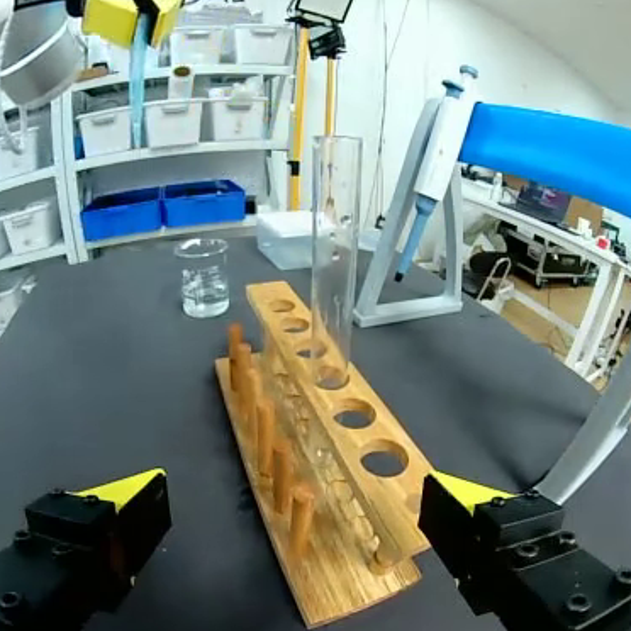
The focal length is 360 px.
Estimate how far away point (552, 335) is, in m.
1.984
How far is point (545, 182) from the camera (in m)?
0.201
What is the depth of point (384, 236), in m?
0.374
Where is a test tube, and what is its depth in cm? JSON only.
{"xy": [336, 153], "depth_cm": 12.9}
